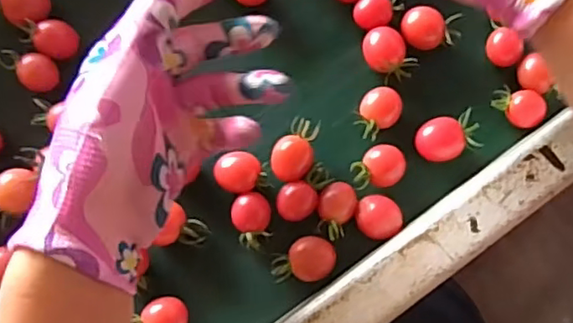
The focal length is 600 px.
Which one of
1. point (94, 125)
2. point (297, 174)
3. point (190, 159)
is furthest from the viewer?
point (297, 174)

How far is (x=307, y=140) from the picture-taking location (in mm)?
368

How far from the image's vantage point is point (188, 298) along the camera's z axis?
1.208ft

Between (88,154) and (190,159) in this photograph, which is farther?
(190,159)

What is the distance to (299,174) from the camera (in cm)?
36.7

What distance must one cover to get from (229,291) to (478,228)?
0.513 ft

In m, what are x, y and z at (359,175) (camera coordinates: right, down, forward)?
(0.046, 0.009, 0.369)

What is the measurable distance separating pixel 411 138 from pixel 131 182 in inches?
7.35

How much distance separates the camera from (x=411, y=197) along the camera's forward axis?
378mm

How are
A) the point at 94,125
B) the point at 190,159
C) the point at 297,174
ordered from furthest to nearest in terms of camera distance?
the point at 297,174 → the point at 190,159 → the point at 94,125

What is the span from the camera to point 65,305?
26.3 cm

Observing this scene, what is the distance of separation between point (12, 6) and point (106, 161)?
18.4 cm

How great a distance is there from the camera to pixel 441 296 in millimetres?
520

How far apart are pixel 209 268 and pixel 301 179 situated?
0.261ft

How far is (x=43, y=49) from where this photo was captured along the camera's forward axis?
37.9 cm

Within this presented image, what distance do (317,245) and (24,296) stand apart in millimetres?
164

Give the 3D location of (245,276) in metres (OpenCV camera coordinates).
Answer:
(-0.026, 0.072, 0.376)

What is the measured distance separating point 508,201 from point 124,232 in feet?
0.671

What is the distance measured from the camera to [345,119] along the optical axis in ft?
1.273

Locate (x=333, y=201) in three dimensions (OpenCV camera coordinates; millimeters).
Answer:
(29, 25, 362)

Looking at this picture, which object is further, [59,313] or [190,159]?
[190,159]

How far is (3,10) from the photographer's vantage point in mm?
379
